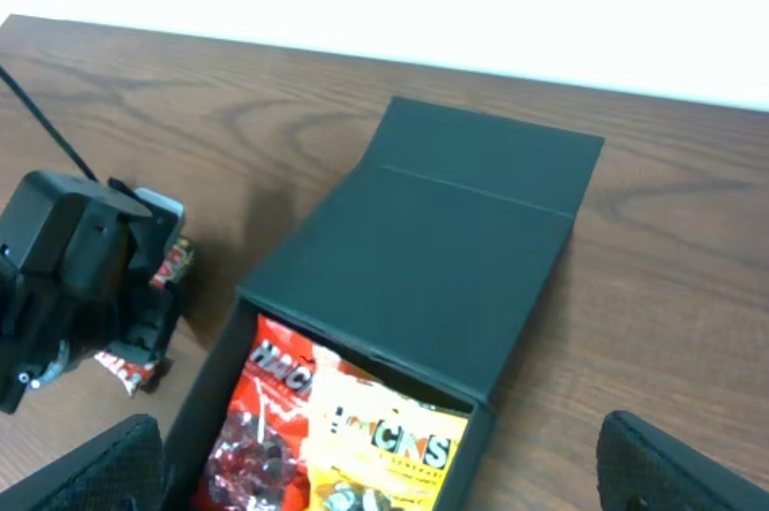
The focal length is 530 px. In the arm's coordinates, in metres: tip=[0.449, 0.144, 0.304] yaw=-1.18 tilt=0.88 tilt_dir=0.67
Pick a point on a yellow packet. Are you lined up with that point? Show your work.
Yellow packet: pixel (379, 448)
Where the gripper would land if lowered vertically: (514, 480)
Gap right in the image: about -0.083 m
Gap up in the image: about 0.019 m
Image right, in the arm's axes = (cos(yaw), sin(yaw)) = (cos(-1.18), sin(-1.18)) = (0.381, -0.925)
Image up, in the arm's axes = (-sin(yaw), cos(yaw)) = (0.925, 0.381)
Move = gap right * image right + gap up * image up = -0.083 * (0.381, -0.925) + 0.019 * (0.925, 0.381) = (-0.014, 0.084) m
Goal = tip + move = (0.449, 0.144) + (-0.014, 0.084) = (0.435, 0.228) m
Distance to move = sqrt((-0.014)^2 + 0.084^2) = 0.085 m
Lined up (within 0.02 m)? 0.085 >= 0.02, so no
